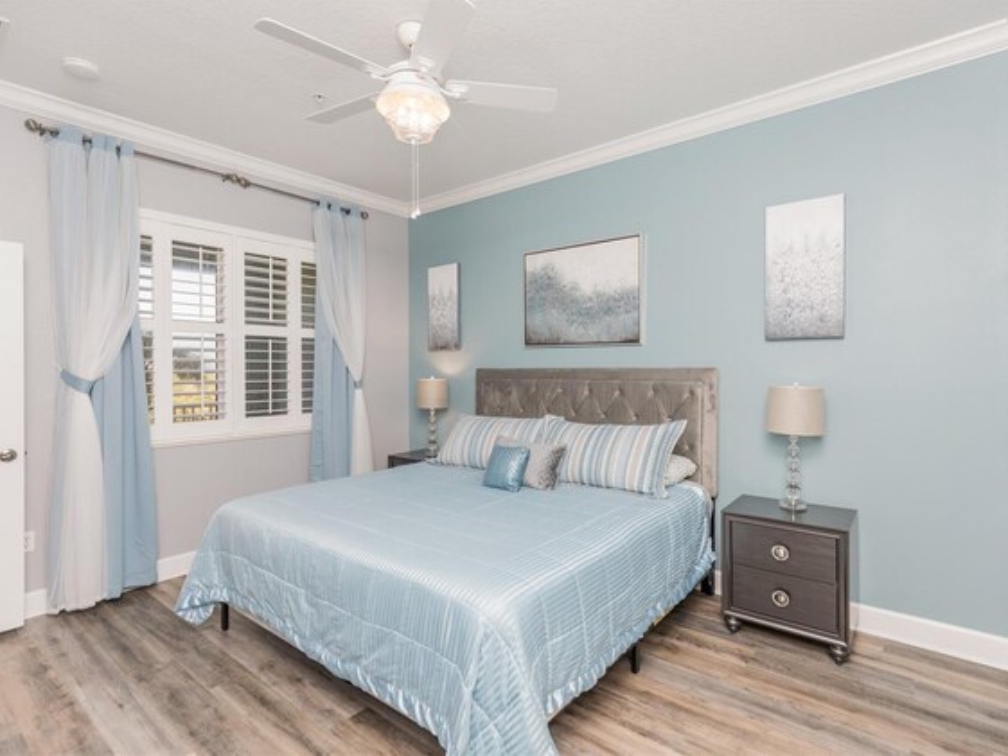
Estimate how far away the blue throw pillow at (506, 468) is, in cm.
318.8
